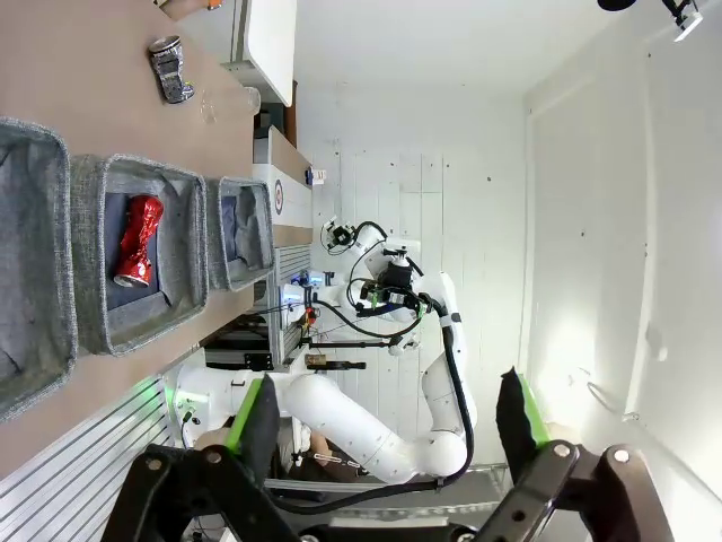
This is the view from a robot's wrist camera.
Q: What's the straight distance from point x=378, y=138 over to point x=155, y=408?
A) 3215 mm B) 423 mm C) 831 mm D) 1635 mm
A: A)
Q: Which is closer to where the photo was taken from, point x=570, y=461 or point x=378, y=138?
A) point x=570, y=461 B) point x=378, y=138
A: A)
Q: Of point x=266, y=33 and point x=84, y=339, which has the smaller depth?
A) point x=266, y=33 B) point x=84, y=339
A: B)
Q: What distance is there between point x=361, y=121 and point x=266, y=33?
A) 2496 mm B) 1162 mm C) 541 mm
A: A)
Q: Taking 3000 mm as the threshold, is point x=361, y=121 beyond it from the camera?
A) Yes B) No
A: A)
